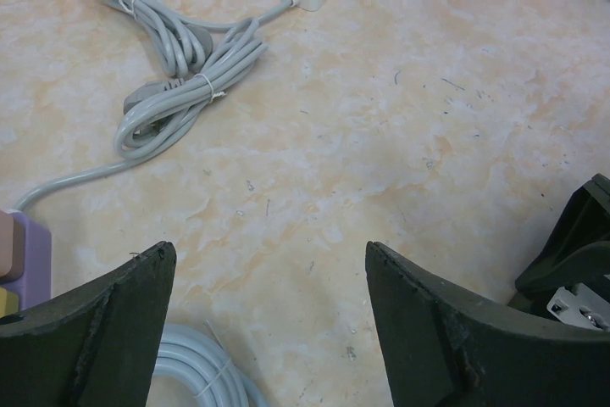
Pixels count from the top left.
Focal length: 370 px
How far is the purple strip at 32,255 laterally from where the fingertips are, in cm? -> left by 16.0
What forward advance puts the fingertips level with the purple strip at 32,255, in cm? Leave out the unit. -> 4.9
